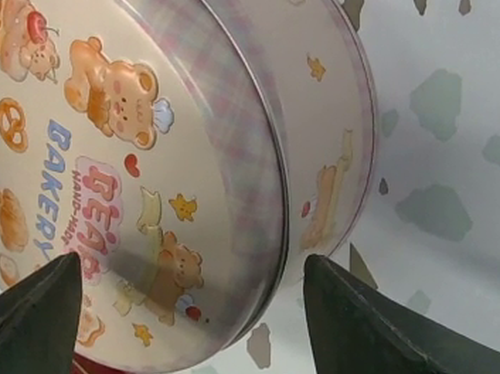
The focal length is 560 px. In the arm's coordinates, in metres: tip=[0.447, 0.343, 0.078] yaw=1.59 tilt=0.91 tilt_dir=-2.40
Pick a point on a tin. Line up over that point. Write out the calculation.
Tin: at (129, 122)
Spot straight below the gripper: (191, 268)
Error right in the image ≈ -0.003 m
Error up in the image ≈ 0.040 m
Image right, in the arm's axes = (cos(yaw), sin(yaw)) = (cos(1.59), sin(1.59)) = (-0.019, 1.000)
Image up, in the arm's axes = (-sin(yaw), cos(yaw)) = (-1.000, -0.019)
Move = error right × image right + error up × image up = -0.003 × (-0.019, 1.000) + 0.040 × (-1.000, -0.019) = (-0.040, -0.004) m
New position = tip + move = (0.447, 0.343) + (-0.040, -0.004) = (0.407, 0.339) m
Distance to move = √((-0.040)² + (-0.004)²) = 0.040 m
Lined up before moving (within 0.02 m)? 0.040 ≥ 0.02, so no
